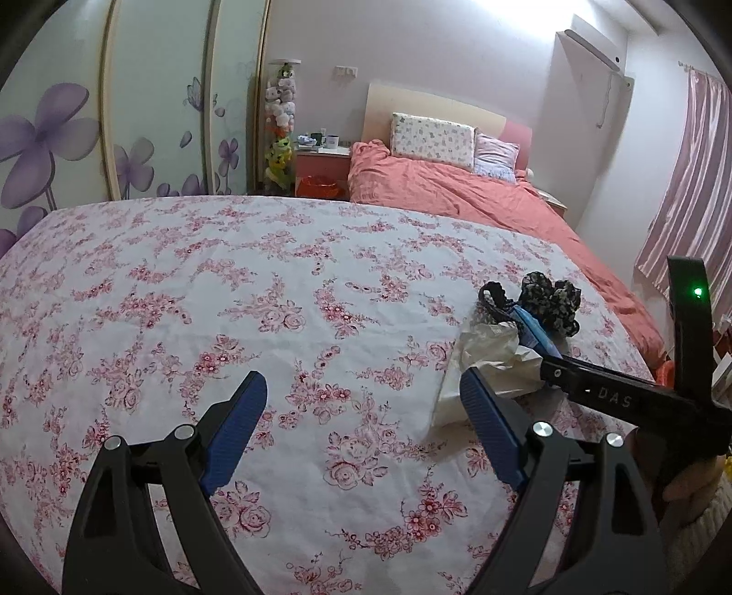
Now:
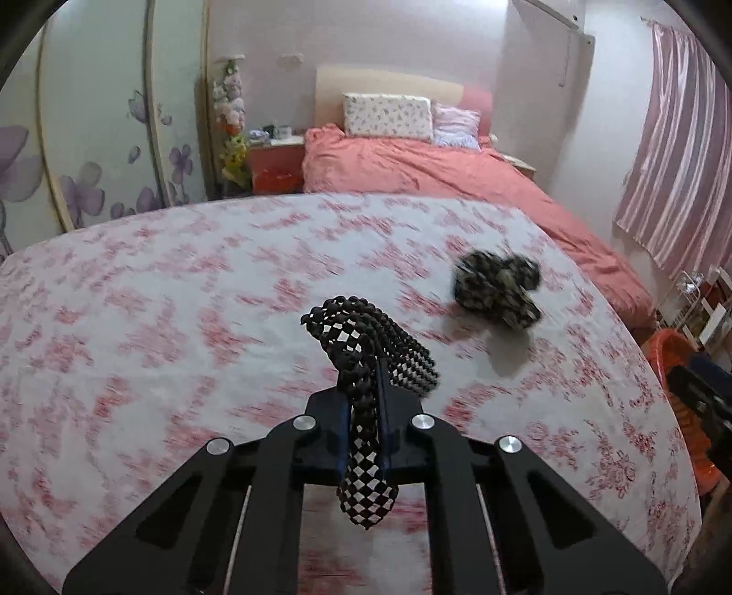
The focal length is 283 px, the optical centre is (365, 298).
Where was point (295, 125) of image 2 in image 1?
[343, 137]
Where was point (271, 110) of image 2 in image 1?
[321, 119]
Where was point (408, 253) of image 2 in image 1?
[479, 270]
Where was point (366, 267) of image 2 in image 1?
[450, 276]
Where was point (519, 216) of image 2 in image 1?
[558, 251]
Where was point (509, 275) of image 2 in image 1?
[563, 290]
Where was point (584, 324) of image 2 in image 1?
[606, 343]
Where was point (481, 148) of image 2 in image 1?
[518, 181]
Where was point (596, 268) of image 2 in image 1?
[615, 308]
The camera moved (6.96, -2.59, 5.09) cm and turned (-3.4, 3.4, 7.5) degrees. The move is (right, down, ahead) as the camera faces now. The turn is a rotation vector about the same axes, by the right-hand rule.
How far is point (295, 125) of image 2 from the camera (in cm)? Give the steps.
In image 1: (343, 137)
Lens distortion: too large to triangulate
Estimated depth ≈ 189.6 cm
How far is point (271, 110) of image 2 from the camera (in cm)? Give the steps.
In image 1: (321, 119)
Lens distortion: too large to triangulate
Estimated depth ≈ 176.5 cm
